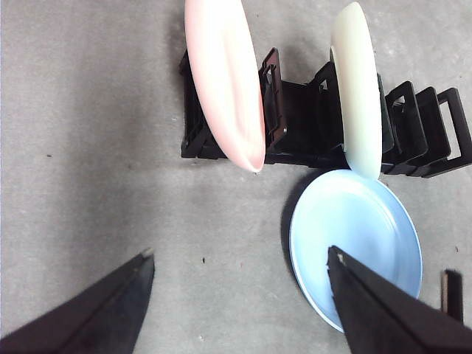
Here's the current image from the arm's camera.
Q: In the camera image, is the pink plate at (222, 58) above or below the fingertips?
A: The pink plate at (222, 58) appears above the fingertips in the camera image.
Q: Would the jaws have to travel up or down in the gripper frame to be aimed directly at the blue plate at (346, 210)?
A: For pointing at the blue plate at (346, 210), the required vertical shift in the gripper frame is down.
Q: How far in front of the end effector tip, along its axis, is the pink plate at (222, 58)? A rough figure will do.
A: In the pointing direction, the distance still to close between the jaws and the pink plate at (222, 58) is 19 cm.
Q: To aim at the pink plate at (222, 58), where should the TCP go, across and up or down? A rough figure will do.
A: To line the gripper up with the pink plate at (222, 58), it should move 2 cm to the left and 7 cm up.
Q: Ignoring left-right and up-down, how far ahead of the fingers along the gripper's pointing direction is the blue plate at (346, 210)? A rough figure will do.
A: In the gripper's forward direction, the gap from the tips to the blue plate at (346, 210) measures 29 cm.
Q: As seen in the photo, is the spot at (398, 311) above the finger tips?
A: No.
